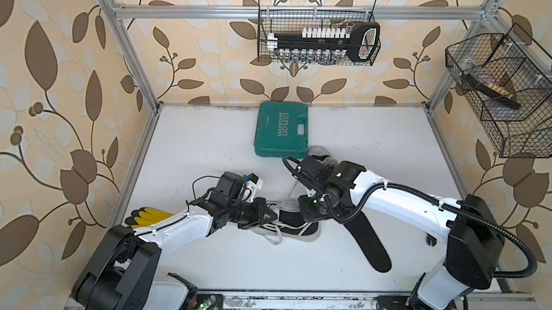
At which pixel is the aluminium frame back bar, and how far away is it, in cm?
(123, 11), 92.9 cm
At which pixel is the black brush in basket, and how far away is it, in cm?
(506, 98), 76.6 cm
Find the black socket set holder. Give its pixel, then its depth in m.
(359, 41), 0.849 m
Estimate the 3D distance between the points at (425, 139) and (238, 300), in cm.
86.8
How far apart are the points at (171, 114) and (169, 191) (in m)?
0.371
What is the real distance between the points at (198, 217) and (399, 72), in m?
0.940
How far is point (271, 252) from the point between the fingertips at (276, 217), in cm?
10.7
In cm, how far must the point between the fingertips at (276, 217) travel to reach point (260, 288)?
19.1
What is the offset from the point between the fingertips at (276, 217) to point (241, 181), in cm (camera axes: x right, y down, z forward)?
-8.8, -12.5, -12.3
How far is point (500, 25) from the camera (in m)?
0.873
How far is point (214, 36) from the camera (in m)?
1.015
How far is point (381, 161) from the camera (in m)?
1.081
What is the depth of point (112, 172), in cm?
97.7
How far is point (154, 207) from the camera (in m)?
0.933
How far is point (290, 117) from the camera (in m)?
1.120
